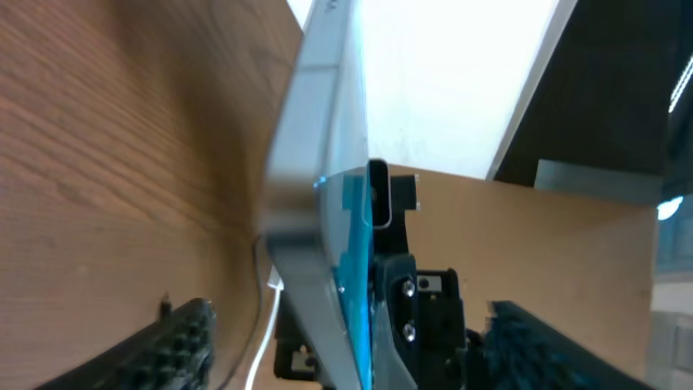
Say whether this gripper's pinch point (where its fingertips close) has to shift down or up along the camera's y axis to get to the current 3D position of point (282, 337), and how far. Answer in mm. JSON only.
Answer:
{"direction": "down", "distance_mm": 46}

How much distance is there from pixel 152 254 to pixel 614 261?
101.4 centimetres

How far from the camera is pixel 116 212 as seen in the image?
32.4 cm

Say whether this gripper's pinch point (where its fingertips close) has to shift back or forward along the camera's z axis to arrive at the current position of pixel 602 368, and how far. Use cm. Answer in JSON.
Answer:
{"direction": "back", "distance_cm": 3.5}

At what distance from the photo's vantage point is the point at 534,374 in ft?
0.24

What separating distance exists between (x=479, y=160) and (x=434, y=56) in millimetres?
437

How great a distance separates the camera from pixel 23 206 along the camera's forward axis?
252mm

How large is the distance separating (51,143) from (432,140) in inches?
29.36

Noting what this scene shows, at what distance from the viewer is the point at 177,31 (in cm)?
34.3

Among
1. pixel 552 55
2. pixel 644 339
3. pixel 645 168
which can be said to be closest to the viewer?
pixel 552 55

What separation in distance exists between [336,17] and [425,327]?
0.559 feet

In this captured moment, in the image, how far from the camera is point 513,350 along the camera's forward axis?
3.19 inches

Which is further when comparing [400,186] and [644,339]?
[644,339]

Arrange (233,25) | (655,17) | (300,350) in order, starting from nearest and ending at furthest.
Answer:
(300,350) < (233,25) < (655,17)

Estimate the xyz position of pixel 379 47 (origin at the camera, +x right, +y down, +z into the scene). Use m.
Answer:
(0.048, -0.237, 0.560)

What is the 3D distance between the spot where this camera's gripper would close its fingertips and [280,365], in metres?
0.11

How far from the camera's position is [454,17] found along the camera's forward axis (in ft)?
1.53

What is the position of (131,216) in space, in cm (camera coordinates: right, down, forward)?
(-21.3, 2.0, 34.1)

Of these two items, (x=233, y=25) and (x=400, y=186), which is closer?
(x=400, y=186)

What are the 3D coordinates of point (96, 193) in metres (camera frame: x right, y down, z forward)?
(-0.219, -0.002, 0.302)

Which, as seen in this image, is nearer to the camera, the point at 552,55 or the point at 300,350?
the point at 300,350

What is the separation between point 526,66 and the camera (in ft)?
1.72

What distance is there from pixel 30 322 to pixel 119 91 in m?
0.20

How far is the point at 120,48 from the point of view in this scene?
11.54 inches

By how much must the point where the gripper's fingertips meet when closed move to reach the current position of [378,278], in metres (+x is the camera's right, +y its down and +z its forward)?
(0.012, -0.001, 0.044)

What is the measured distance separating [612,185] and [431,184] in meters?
0.47

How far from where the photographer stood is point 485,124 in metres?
0.72
